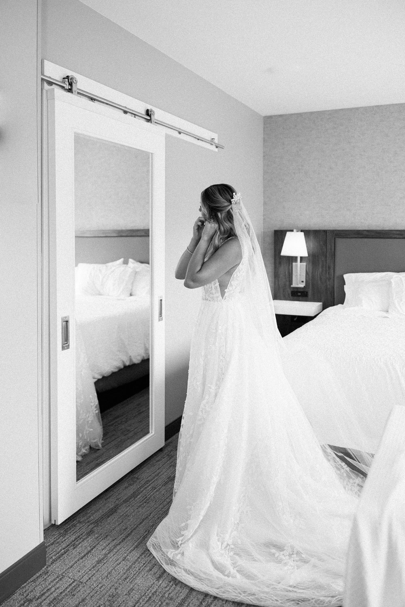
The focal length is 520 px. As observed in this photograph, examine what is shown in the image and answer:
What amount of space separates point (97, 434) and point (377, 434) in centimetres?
165

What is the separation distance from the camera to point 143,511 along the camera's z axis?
2.73 m

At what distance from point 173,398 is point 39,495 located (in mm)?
1648

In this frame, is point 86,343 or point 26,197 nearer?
point 26,197

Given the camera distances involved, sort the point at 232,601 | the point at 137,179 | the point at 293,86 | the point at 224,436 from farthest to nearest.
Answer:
the point at 293,86 → the point at 137,179 → the point at 224,436 → the point at 232,601

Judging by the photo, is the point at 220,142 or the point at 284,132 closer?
the point at 220,142

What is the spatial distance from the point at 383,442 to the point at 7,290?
4.99 ft

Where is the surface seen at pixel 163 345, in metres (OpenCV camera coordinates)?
(-0.26, 0.29, 3.50)

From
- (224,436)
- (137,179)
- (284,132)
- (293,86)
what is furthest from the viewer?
(284,132)

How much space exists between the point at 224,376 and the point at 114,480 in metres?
1.03

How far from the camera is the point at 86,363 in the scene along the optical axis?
278 centimetres

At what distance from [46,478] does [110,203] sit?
1483 millimetres

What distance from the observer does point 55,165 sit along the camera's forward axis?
7.93 ft

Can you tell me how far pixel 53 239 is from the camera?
8.02ft

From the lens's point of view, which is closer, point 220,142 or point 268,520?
point 268,520

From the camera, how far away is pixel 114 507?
277 cm

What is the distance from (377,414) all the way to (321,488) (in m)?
0.85

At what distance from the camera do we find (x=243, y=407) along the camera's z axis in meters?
2.48

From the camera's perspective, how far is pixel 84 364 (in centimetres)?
276

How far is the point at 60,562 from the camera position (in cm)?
230

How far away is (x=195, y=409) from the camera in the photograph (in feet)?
8.59

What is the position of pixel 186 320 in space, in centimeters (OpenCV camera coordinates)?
(-13, 13, 396)

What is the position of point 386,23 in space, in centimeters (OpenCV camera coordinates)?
(109, -166, 306)
